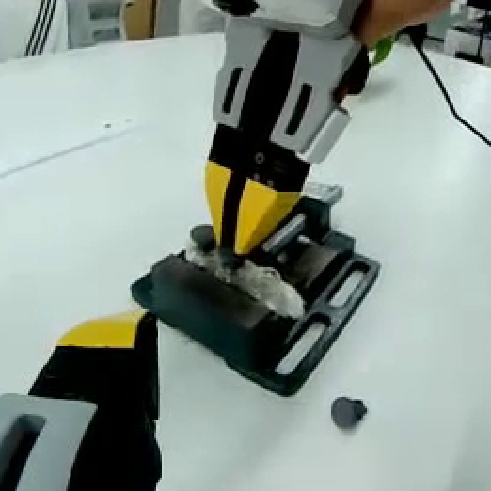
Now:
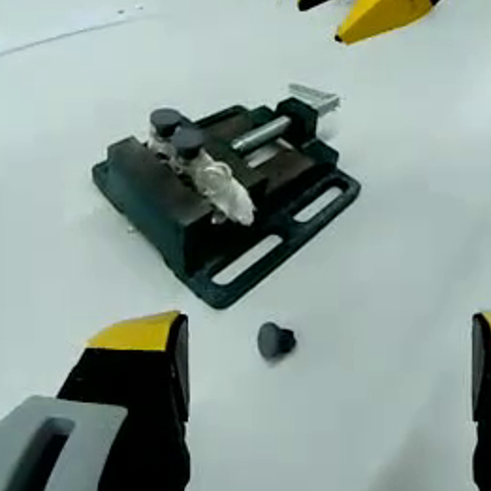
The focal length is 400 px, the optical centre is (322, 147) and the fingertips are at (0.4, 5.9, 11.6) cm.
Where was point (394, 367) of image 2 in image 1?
[450, 414]
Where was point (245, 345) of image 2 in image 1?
[320, 421]
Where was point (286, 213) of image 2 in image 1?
[322, 301]
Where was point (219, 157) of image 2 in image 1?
[261, 262]
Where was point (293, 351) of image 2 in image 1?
[364, 418]
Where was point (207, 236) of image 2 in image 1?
[269, 335]
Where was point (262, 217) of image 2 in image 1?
[307, 308]
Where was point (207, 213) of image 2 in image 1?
[266, 315]
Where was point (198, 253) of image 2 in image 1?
[265, 352]
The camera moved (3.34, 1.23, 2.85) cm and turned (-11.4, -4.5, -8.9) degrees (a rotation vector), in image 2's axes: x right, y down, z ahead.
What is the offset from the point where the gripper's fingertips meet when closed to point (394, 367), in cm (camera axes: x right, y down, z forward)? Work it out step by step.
Same point in image 1: (450, 414)
Lens distortion: too large to triangulate
Depth by eye ≈ 19.2 cm
Right of the camera ≈ 3.9 cm
Down from the camera ≈ 12.1 cm
From the fingertips = (right, down, depth) - fingertips = (3.9, 12.1, 19.2) - (0.4, 5.9, 11.6) = (3.5, 6.2, 7.6) cm
Between the fingers? no
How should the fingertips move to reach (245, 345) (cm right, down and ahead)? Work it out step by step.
Same point in image 1: (320, 421)
Lens distortion: large, but it has little effect on this depth
Corrected for the turn = (320, 421) rotated by (11.4, 4.5, 8.9) degrees = (318, 316)
Disparity in x = 318 - 245 = 73 px
Pixels from centre = 318 - 322 = -4 px
Depth = (focal length × move right - pixels from centre × move ahead) / disparity = (400 × 3.34 - (-4) × 2.85) / 73 = (1336 - (-11.4)) / 73 = 1347.4 / 73 = 18.5 cm
Right of the camera ≈ -4.0 cm
Down from the camera ≈ 10.2 cm
From the fingertips = (right, down, depth) - fingertips = (-4.0, 10.2, 18.5) - (0.4, 5.9, 11.6) = (-4.4, 4.3, 6.9) cm
Between the fingers? no
